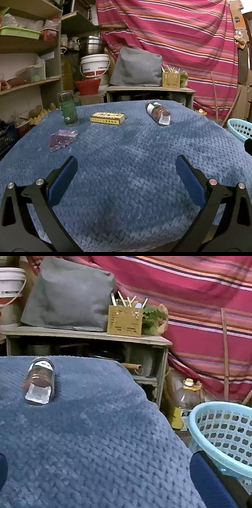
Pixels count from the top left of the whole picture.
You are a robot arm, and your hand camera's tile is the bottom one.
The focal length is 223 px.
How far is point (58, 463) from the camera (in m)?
0.243
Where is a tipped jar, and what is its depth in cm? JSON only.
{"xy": [41, 385], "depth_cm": 39.4}
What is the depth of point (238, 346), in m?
1.316
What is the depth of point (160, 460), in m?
0.250
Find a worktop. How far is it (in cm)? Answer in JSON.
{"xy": [79, 493], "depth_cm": 20.2}
